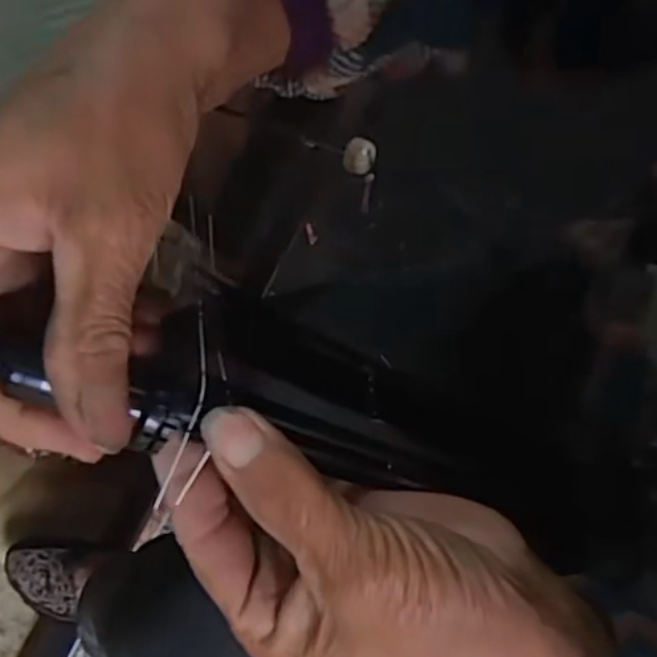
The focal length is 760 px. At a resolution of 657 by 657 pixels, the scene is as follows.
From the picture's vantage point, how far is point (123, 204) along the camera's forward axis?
0.570 feet

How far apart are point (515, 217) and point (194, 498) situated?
1.066 metres

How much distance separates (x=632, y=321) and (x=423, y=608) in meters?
0.243

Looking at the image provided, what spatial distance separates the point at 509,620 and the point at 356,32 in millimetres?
176

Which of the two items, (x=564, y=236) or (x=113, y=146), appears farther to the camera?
(x=564, y=236)

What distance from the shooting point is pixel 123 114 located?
0.177 m

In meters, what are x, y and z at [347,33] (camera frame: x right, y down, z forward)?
(0.006, -0.092, 0.237)

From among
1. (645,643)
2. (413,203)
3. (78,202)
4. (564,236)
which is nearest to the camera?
(78,202)

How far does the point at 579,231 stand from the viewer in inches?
19.77

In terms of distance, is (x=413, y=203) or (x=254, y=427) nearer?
(x=254, y=427)

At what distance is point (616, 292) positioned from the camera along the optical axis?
42.6cm

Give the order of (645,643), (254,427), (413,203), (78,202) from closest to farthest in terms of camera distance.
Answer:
(78,202) → (254,427) → (645,643) → (413,203)

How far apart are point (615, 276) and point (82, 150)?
1.108 feet

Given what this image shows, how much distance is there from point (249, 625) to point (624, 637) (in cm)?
10.8

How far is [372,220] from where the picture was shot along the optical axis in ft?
3.947

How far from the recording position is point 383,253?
1.214m

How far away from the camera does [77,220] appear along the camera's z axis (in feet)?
0.569

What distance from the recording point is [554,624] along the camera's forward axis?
0.732 feet

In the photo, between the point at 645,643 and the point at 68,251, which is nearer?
the point at 68,251

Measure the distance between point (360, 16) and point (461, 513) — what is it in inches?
6.14

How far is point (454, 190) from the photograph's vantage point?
119.9cm

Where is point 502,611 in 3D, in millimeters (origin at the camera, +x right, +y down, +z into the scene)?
(46, 75, 212)

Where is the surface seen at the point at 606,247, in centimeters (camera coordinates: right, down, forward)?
(16.6, -5.0, 48.3)
